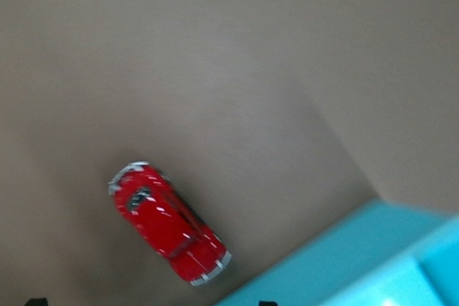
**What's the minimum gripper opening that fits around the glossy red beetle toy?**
4.3cm.

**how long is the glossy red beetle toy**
11.4cm.

